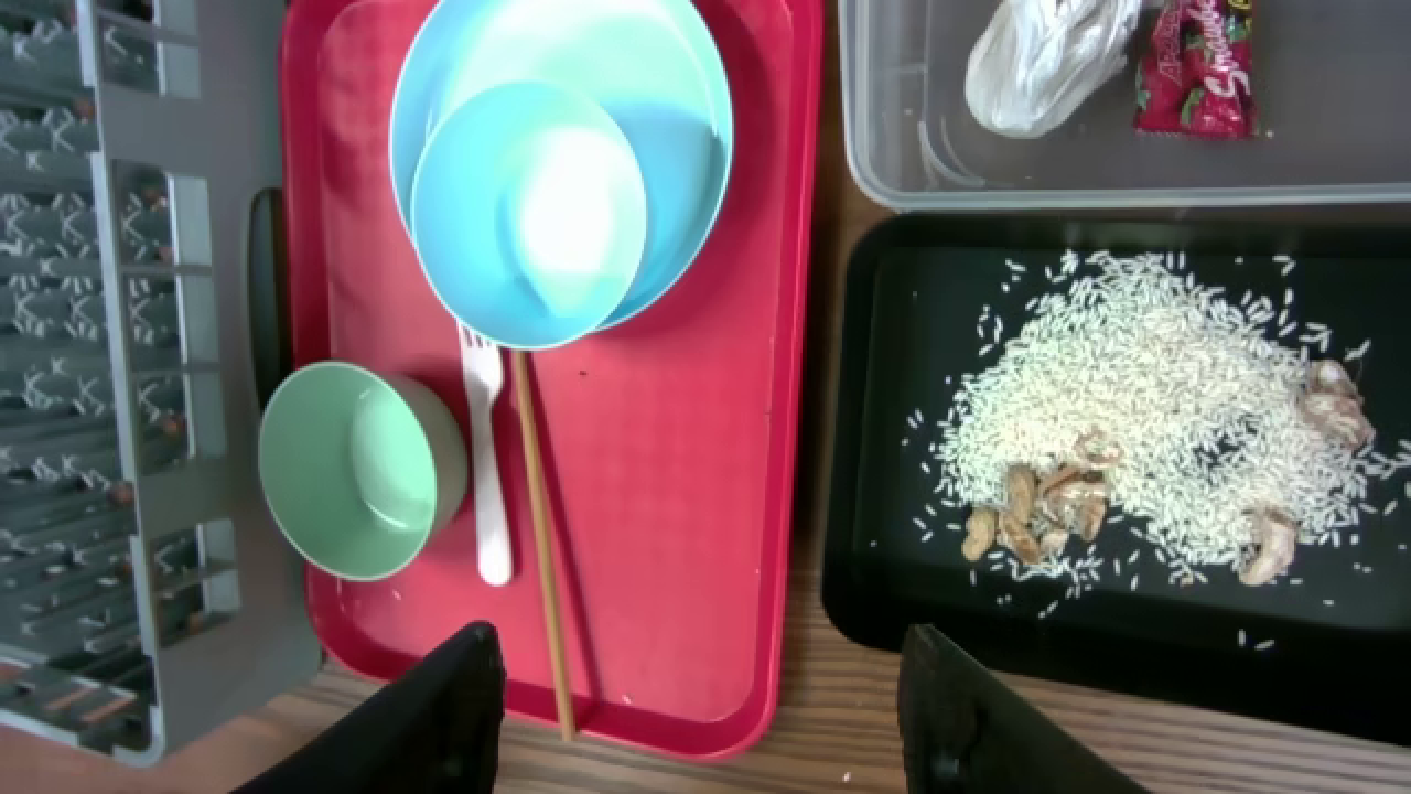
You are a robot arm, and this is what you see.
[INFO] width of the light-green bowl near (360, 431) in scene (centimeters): 11.7
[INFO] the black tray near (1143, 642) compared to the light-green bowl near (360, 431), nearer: black tray
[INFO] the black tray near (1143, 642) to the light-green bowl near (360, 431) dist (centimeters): 42.0
